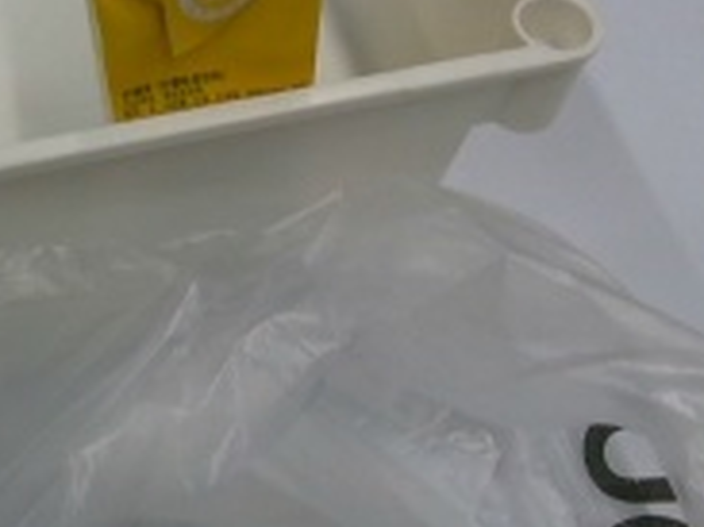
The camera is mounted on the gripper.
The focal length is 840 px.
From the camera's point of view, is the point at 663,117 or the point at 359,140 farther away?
The point at 663,117.
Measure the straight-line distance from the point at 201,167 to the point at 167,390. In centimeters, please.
About 4.7 centimeters.
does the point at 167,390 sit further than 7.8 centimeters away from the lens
Yep.
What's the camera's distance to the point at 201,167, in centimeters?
About 16.5 centimeters.
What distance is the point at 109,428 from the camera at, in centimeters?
About 16.9 centimeters.
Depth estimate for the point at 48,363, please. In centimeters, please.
About 16.2 centimeters.
